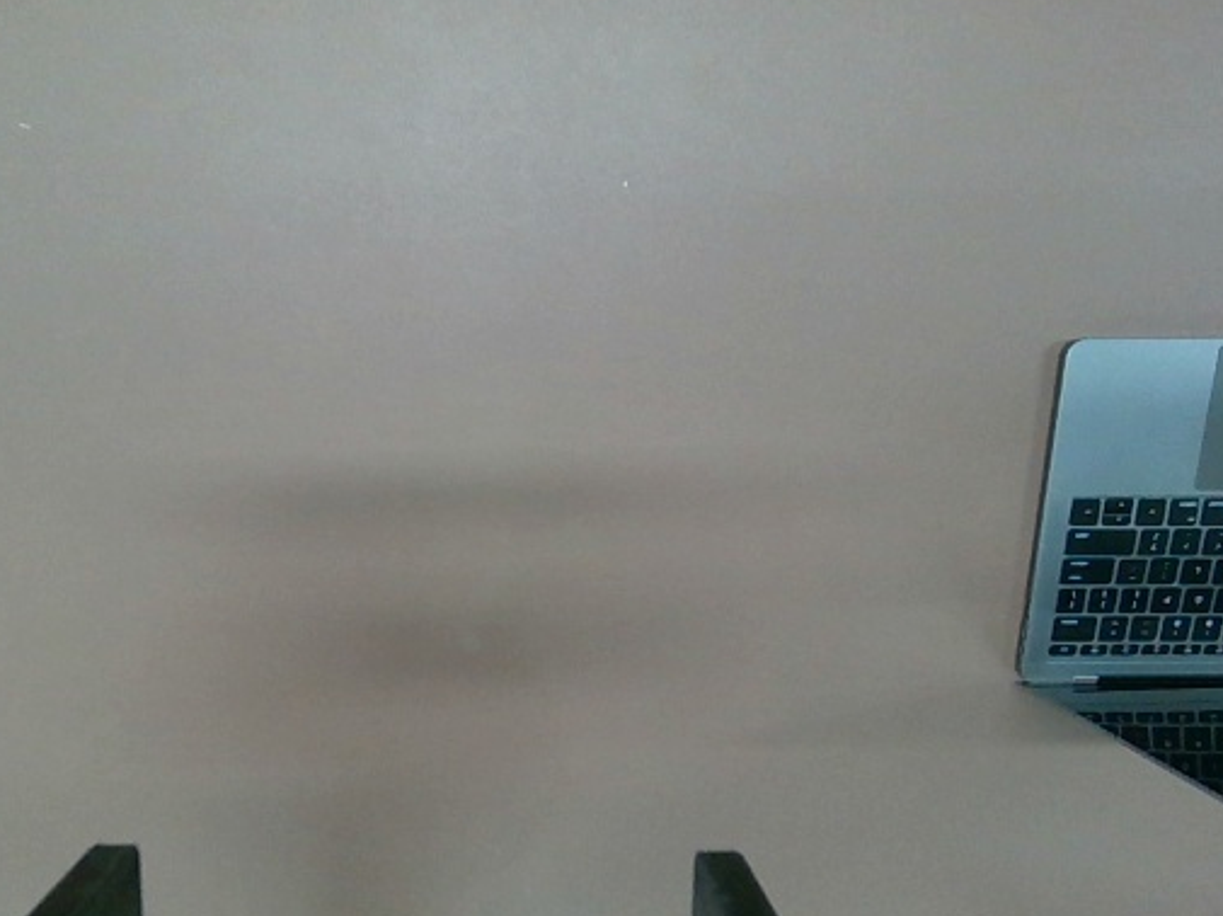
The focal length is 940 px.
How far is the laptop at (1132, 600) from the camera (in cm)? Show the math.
True span ≈ 22.3 cm
Edges: (1132, 340), (1132, 745)
Span in the image = 745 - 340 = 405 px
Distance = focal length · true span / span in the image = 940 · 22.3 / 405 = 51.8 cm
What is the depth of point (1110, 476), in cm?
54.0
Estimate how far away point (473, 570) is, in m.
0.57
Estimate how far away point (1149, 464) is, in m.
0.54
